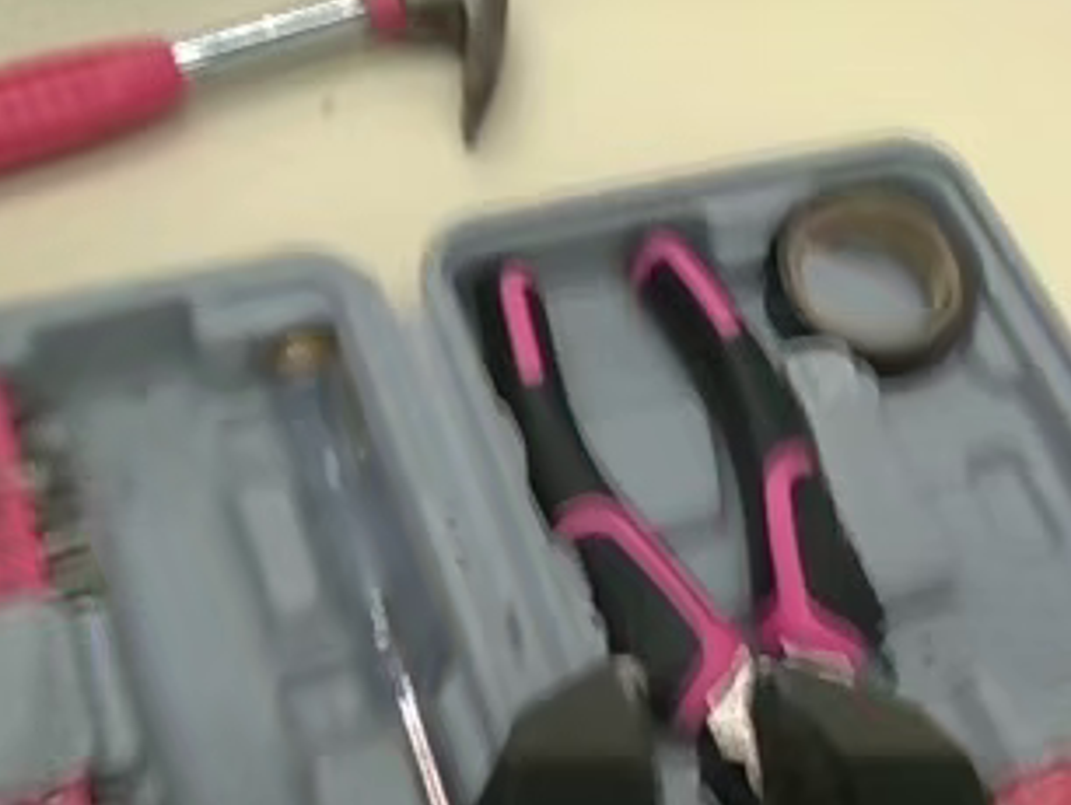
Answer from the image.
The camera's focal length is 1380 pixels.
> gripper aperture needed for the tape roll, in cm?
4.2
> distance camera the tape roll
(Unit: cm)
28.1
